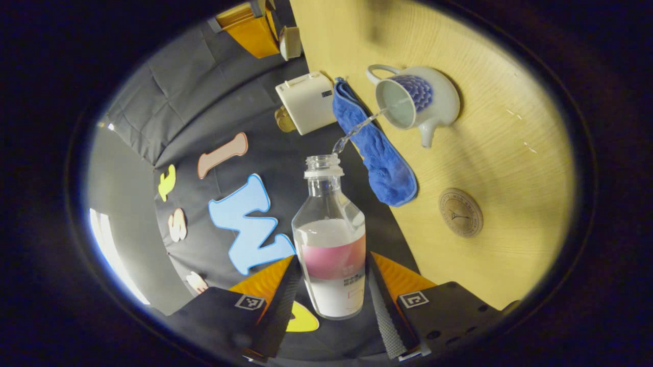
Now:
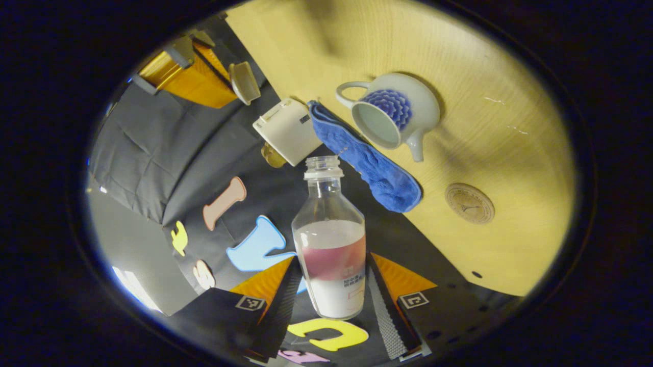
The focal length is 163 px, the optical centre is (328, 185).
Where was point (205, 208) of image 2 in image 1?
[202, 156]
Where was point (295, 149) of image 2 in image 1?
[308, 119]
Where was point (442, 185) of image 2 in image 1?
[439, 188]
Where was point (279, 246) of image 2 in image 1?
[262, 209]
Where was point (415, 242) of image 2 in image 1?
[392, 241]
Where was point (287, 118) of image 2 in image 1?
[311, 89]
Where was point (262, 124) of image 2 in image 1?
[285, 88]
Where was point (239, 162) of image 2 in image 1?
[249, 120]
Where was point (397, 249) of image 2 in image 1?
[373, 242]
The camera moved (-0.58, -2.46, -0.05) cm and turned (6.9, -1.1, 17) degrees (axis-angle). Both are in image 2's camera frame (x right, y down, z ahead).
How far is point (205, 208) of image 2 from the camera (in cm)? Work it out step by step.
Same point in image 1: (202, 156)
Lens distortion: too large to triangulate
Depth ≈ 67.3 cm
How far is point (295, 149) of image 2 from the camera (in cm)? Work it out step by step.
Same point in image 1: (308, 119)
Lens distortion: too large to triangulate
Depth ≈ 51.2 cm
